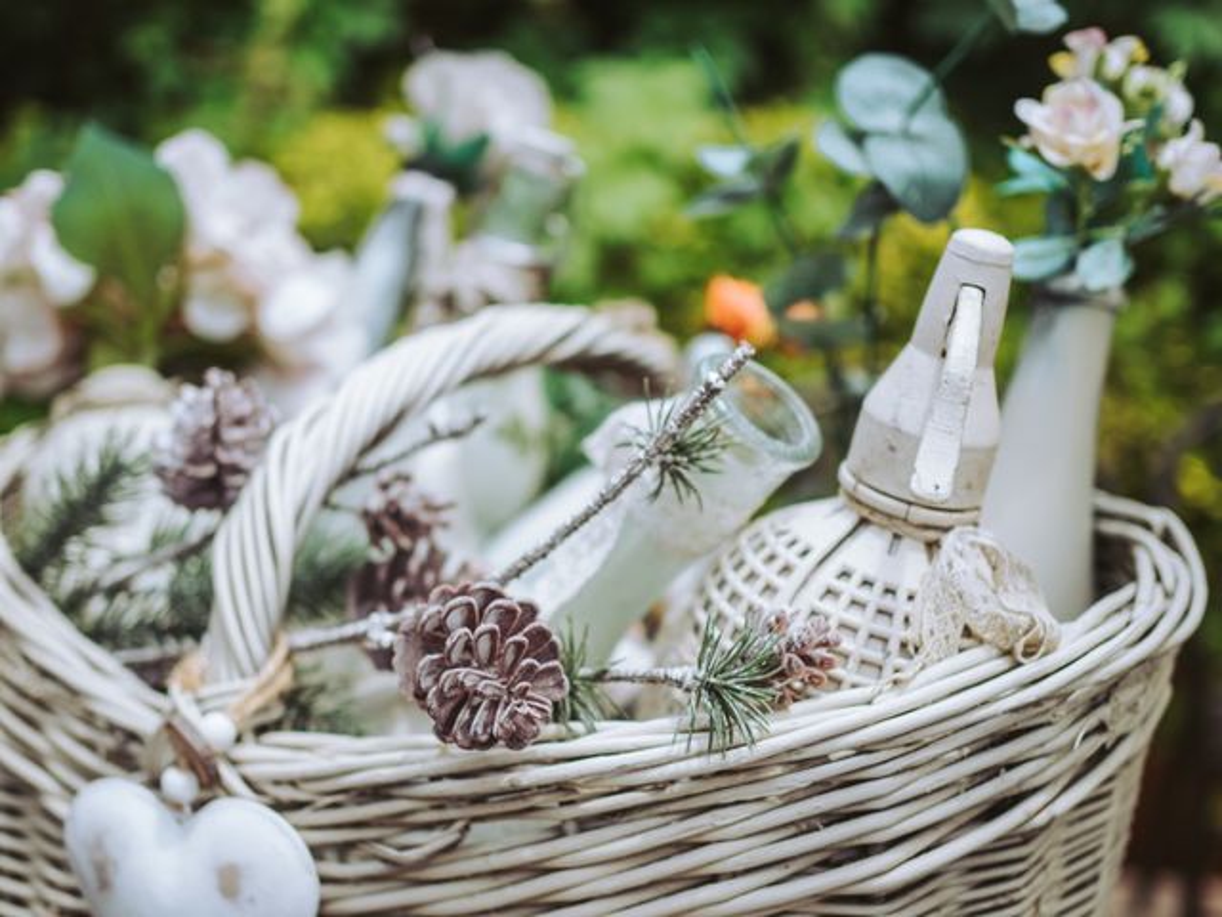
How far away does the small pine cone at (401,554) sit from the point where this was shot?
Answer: 80.1 centimetres
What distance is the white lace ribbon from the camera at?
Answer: 70.7 centimetres
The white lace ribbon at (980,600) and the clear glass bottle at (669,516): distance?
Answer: 12.0 centimetres
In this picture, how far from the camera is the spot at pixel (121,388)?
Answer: 95.9 centimetres
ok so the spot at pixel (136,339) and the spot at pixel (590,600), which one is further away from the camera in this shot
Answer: The spot at pixel (136,339)
